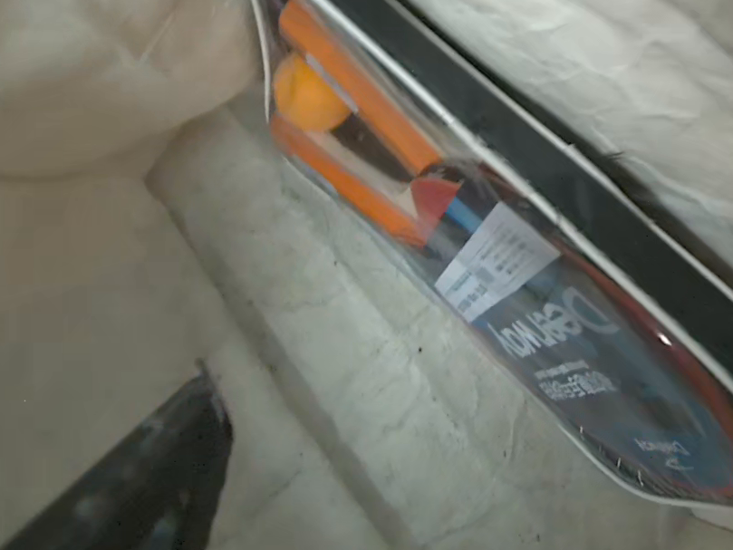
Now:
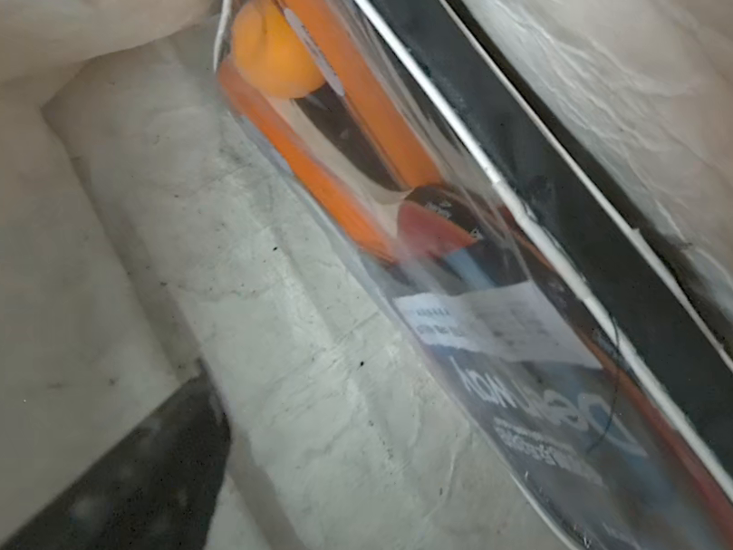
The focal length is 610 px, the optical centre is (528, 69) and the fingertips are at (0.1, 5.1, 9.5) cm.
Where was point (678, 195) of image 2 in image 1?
[597, 112]
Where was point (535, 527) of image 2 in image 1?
[597, 479]
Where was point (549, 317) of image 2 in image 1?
[520, 228]
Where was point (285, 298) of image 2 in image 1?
[349, 302]
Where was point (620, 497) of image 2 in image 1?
[628, 394]
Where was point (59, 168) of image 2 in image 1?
[161, 220]
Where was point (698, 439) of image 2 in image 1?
[641, 293]
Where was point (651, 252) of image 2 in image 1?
[587, 162]
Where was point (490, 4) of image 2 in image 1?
[434, 2]
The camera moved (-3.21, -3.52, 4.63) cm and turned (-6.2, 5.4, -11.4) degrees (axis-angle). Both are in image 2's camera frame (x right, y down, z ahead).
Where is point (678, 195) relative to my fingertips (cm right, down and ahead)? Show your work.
Same point in image 1: (597, 112)
Lens distortion: small
Corrected for the turn = (597, 112) rotated by (6.2, -5.4, 11.4) degrees = (536, 53)
Shift in x = 536 - 678 = -142 px
Pixels from centre = 536 - 528 = 8 px
Depth = (focal length × move right - pixels from centre × move ahead) / shift = (610 × (-3.21) - 8 × 4.63) / (-142) = (-1958.1 - 37.04) / (-142) = -1995.14 / (-142) = 14.1 cm
Right of the camera ≈ 3.5 cm
Down from the camera ≈ 2.7 cm
From the fingertips = (right, down, depth) - fingertips = (3.5, 2.7, 14.1) - (0.1, 5.1, 9.5) = (3.4, -2.4, 4.6) cm
Would closing now pinch that exact spot? no
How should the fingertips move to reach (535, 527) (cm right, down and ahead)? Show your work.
Same point in image 1: (597, 479)
Lens distortion: small
Corrected for the turn = (597, 479) rotated by (6.2, -5.4, 11.4) degrees = (466, 389)
Shift in y = 389 - 527 = -138 px
Pixels from centre = 389 - 69 = 320 px
Depth = (focal length × move down - pixels from centre × move ahead) / shift = (610 × (-3.52) - 320 × 4.63) / (-138) = (-2147.2 - 1481.6) / (-138) = -3628.8 / (-138) = 26.3 cm
Right of the camera ≈ 0.3 cm
Down from the camera ≈ 18.5 cm
From the fingertips = (right, down, depth) - fingertips = (0.3, 18.5, 26.3) - (0.1, 5.1, 9.5) = (0.2, 13.4, 16.8) cm
Would closing now pinch that exact spot? no
